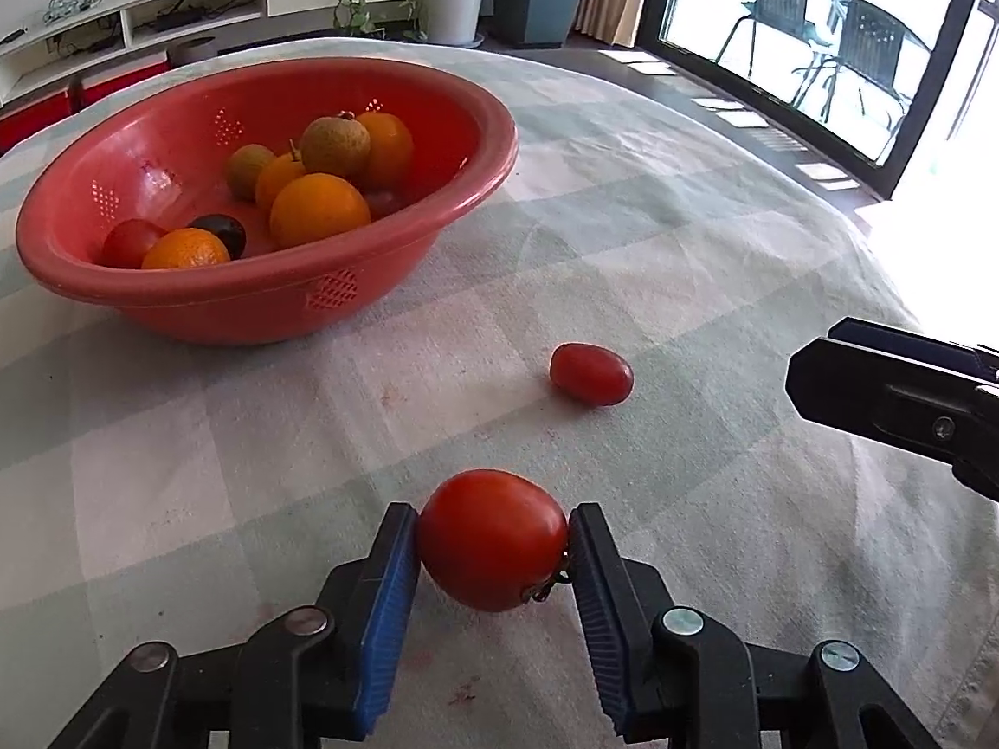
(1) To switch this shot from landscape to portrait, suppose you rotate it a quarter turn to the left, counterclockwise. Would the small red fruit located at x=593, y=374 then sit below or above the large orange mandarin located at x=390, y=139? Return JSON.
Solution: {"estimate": "above"}
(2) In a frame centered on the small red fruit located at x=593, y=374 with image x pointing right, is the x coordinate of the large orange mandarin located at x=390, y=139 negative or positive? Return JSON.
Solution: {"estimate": "negative"}
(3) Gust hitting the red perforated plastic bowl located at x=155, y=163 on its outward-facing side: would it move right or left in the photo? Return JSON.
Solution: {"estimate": "right"}
